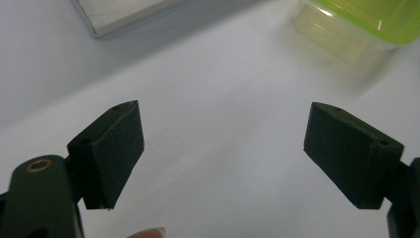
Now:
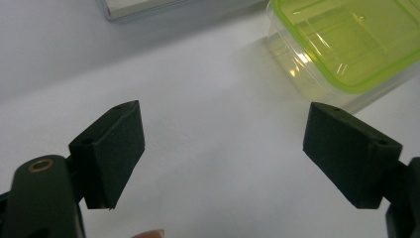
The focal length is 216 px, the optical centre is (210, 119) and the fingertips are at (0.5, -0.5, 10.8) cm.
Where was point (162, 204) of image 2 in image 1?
[163, 207]
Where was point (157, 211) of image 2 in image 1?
[158, 214]
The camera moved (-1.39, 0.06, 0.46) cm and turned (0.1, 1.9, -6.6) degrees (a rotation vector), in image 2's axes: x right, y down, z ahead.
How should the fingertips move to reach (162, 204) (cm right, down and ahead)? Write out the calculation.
In image 1: (163, 207)
Lens distortion: small
With the camera's turn undone = (163, 207) rotated by (-0.1, -1.9, 6.6) degrees = (145, 202)
Shift in x = 145 - 162 = -17 px
Pixels from centre = 145 - 210 = -65 px
Depth = (focal length * move right - pixels from centre * move ahead) / shift = (216 * (-1.39) - (-65) * 0.46) / (-17) = (-300.24 - (-29.9)) / (-17) = -270.34 / (-17) = 15.9 cm
Right of the camera = (x - centre x) * depth / focal length = (162 - 210) * 15.9 / 216 = -3.5 cm
Down from the camera = (y - centre y) * depth / focal length = (204 - 119) * 15.9 / 216 = 6.3 cm
Offset = (right, down, depth) - fingertips = (-3.5, 6.3, 15.9) - (0.5, -0.5, 10.8) = (-4.0, 6.8, 5.1) cm
If I closed now, would that point be between the fingertips? no
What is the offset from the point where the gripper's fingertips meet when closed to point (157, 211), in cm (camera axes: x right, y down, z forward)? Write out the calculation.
In image 1: (158, 214)
Lens distortion: small
With the camera's turn undone = (158, 214) rotated by (-0.1, -1.9, 6.6) degrees = (140, 208)
Shift in x = 140 - 157 = -17 px
Pixels from centre = 140 - 210 = -70 px
Depth = (focal length * move right - pixels from centre * move ahead) / shift = (216 * (-1.39) - (-70) * 0.46) / (-17) = (-300.24 - (-32.2)) / (-17) = -268.04 / (-17) = 15.8 cm
Right of the camera = (x - centre x) * depth / focal length = (157 - 210) * 15.8 / 216 = -3.9 cm
Down from the camera = (y - centre y) * depth / focal length = (211 - 119) * 15.8 / 216 = 6.7 cm
Offset = (right, down, depth) - fingertips = (-3.9, 6.7, 15.8) - (0.5, -0.5, 10.8) = (-4.4, 7.2, 5.0) cm
If I closed now, would that point be between the fingertips? no
